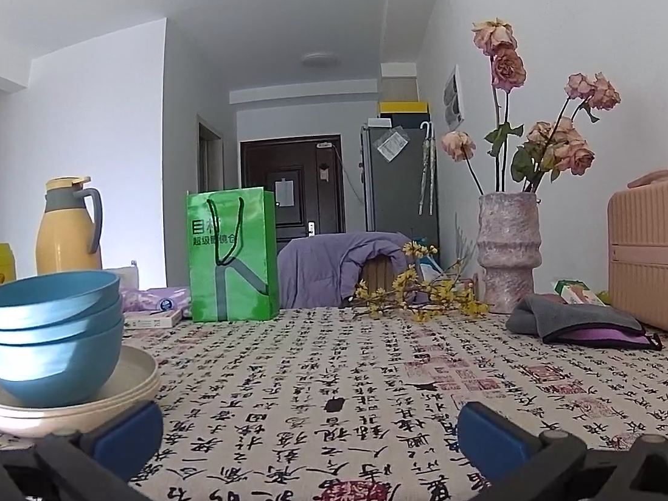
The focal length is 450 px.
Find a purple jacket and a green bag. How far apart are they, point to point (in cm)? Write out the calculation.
Purple jacket: at (322, 266), depth ≈ 158.1 cm
Green bag: at (230, 228), depth ≈ 91.1 cm
Gap in the image plane ≈ 20.4 cm
Depth gap = 158.1 - 91.1 = 67.0 cm
Distance = √(gap in the image plane² + depth gap²) = √(20.4² + 67.0²) = 70.0 cm
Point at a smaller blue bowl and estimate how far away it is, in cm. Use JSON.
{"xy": [44, 374], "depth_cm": 31.9}
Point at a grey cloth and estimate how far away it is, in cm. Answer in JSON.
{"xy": [545, 319], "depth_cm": 58.5}
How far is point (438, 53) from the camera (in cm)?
277.0
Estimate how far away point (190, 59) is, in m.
3.501
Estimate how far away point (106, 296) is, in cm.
35.5
